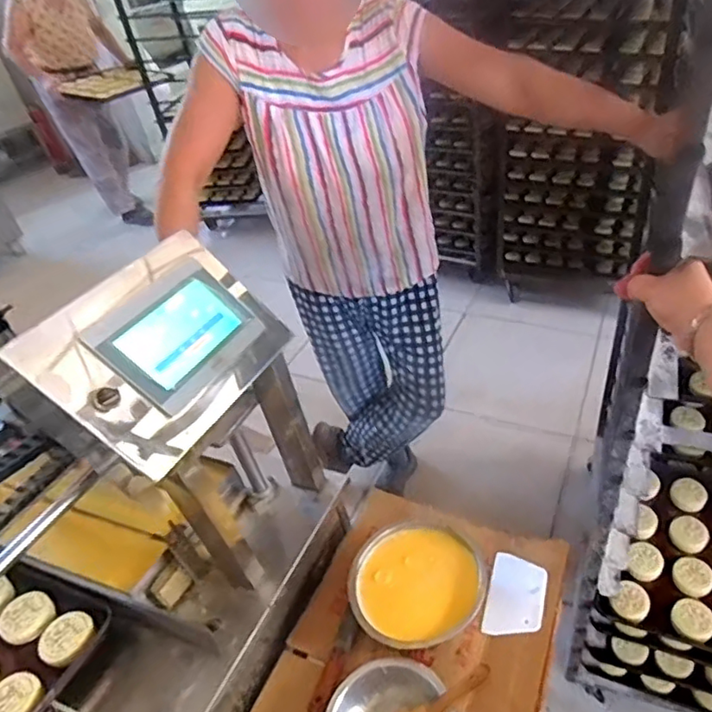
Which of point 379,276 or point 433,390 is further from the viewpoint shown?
point 433,390

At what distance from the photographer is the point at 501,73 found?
0.88 m

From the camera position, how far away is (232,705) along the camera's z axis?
0.91 m

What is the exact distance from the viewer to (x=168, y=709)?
91.7 centimetres

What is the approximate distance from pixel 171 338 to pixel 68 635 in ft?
1.55

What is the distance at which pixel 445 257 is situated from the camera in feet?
8.72

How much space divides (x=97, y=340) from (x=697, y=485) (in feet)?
3.74

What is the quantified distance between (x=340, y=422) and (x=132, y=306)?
1.26 m

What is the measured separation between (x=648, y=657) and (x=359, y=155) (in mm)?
1139

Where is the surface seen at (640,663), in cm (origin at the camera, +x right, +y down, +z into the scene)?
(57.8, 62.3, 106.6)

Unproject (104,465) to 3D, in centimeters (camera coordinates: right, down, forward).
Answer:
(-32.4, 14.6, 81.2)

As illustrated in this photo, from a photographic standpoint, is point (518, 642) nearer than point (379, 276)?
Yes

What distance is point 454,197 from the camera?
250.1cm

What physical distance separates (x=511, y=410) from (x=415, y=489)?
0.89 m

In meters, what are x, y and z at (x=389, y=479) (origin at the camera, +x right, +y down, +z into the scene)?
(0.119, 0.400, 1.817)

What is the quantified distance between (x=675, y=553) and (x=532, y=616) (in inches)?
14.81

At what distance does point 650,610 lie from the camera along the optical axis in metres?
0.96

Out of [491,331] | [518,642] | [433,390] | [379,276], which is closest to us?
[518,642]

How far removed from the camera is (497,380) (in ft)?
8.35

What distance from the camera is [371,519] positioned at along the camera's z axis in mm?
1124

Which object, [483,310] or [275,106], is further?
[483,310]

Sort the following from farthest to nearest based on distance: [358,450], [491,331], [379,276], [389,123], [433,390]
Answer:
[491,331] → [358,450] → [433,390] → [379,276] → [389,123]

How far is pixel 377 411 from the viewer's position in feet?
5.00
